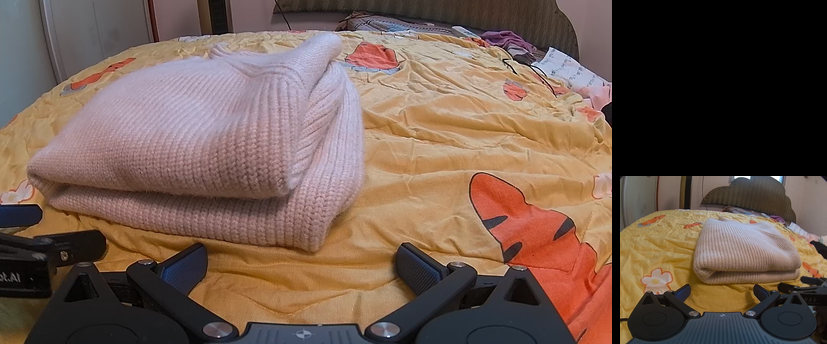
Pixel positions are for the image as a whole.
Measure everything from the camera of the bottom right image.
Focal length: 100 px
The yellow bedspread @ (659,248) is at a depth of twenty-one centimetres.
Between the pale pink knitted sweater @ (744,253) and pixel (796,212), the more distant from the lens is pixel (796,212).
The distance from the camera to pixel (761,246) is sixteen centimetres.
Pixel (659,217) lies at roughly forty-four centimetres from the camera.
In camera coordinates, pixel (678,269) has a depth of seventeen centimetres.
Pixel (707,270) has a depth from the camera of fourteen centimetres.
